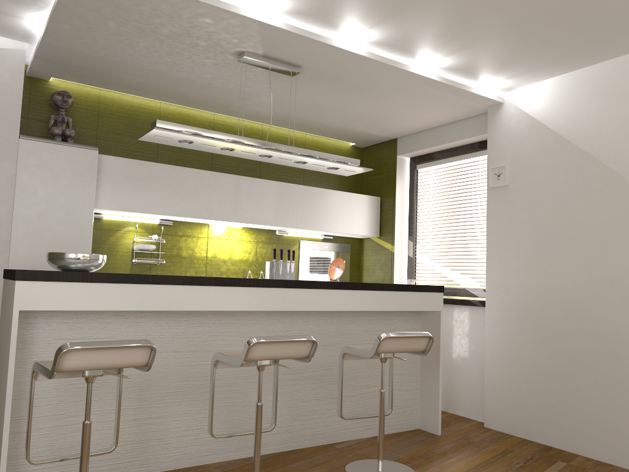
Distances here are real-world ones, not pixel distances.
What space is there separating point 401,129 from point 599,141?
2.00 metres

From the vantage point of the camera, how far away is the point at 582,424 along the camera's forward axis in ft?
12.4

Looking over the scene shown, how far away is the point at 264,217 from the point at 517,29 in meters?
2.65

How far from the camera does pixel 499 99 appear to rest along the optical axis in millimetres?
4499

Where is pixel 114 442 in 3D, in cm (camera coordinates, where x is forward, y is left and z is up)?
(261, 96, -99)

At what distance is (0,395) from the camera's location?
276 cm

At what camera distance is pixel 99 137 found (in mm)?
4601

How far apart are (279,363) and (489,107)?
2792 millimetres

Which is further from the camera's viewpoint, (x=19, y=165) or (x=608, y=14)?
(x=19, y=165)

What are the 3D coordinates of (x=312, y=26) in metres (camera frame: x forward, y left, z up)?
(3.48, 0.01, 1.34)

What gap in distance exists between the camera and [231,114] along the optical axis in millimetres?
5137

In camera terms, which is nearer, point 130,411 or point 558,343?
point 130,411

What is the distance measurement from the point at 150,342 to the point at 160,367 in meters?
0.93

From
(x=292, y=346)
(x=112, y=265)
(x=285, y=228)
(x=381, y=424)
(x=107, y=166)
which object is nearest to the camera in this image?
(x=292, y=346)

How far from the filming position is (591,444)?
12.2 feet

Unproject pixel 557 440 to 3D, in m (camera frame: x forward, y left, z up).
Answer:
(3.92, -1.75, -1.47)

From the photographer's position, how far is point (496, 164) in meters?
4.55

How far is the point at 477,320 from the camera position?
4719mm

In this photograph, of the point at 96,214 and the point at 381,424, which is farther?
the point at 96,214

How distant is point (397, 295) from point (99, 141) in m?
2.79

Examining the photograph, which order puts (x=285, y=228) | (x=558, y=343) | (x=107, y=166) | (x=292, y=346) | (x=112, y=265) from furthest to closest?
(x=285, y=228), (x=112, y=265), (x=107, y=166), (x=558, y=343), (x=292, y=346)

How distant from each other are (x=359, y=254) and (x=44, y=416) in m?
3.86

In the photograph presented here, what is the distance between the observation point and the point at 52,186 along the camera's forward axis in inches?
156
